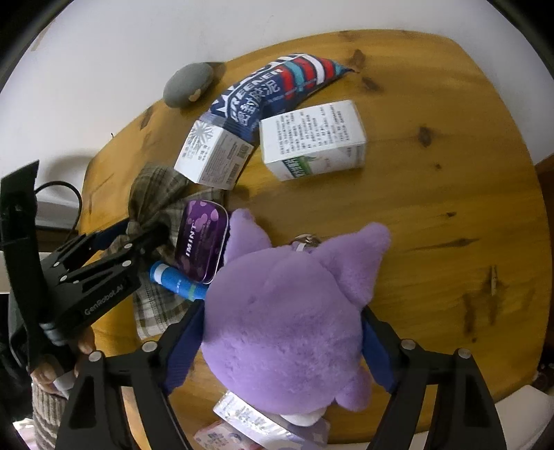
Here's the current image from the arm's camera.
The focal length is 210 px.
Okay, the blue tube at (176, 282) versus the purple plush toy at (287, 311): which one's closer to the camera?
purple plush toy

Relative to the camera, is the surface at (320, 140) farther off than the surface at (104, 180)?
Nope

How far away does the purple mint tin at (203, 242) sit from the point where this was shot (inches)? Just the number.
5.8

